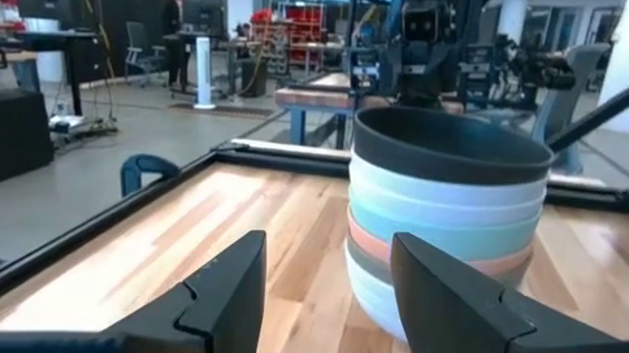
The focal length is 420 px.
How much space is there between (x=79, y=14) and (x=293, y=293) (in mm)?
4436

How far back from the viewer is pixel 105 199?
276.5 cm

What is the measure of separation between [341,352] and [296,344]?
3.8 centimetres

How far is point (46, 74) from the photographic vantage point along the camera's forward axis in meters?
4.031

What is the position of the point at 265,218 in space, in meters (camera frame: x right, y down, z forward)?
(-0.069, 0.060, 0.593)

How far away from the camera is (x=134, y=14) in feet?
16.335

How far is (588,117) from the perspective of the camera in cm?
65.9

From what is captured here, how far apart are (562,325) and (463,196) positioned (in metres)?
0.219

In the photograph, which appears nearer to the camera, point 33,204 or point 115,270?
point 115,270

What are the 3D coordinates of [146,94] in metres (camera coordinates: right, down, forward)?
(-2.312, -1.131, 5.679)

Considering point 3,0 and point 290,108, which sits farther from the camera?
point 3,0

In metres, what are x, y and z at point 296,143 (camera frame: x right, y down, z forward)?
(-0.088, -0.161, 2.055)

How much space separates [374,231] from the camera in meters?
0.314

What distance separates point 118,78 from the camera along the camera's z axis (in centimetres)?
513.9

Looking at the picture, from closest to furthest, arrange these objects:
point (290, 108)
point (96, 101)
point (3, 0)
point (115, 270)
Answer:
point (115, 270) < point (290, 108) < point (3, 0) < point (96, 101)

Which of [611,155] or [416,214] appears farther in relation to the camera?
[611,155]

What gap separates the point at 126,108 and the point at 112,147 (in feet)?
4.622

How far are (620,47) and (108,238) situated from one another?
5177 millimetres

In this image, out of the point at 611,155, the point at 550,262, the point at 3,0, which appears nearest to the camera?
the point at 550,262

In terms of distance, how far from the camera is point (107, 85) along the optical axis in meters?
5.118

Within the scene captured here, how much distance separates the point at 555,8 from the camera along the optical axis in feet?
15.137

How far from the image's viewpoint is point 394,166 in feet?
0.949

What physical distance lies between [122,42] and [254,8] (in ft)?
5.509
